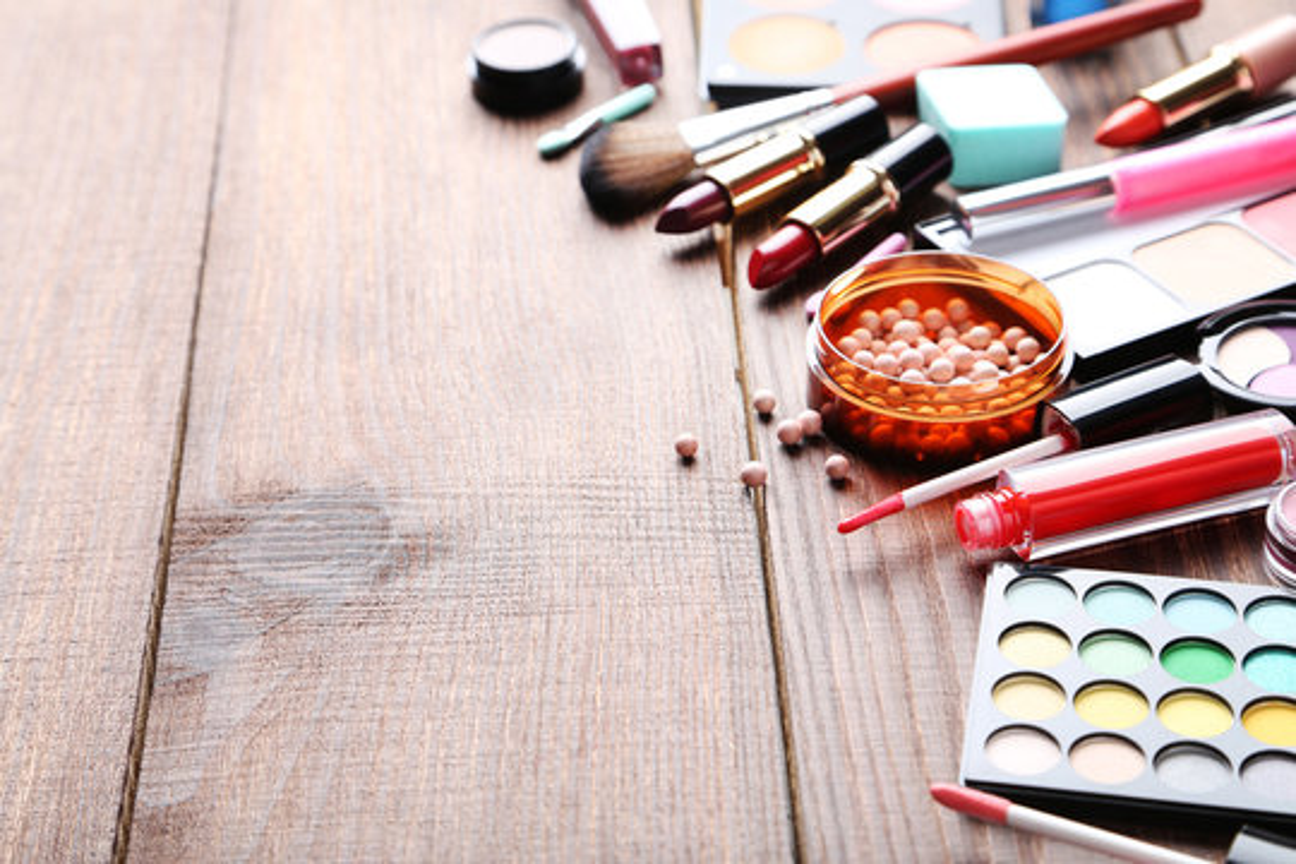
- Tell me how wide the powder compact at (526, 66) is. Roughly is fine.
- 4cm
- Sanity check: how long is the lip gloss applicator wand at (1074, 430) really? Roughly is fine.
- 10cm
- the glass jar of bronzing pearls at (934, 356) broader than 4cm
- Yes
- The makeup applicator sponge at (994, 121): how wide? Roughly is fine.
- 4cm
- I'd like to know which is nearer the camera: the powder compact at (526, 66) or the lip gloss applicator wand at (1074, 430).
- The lip gloss applicator wand
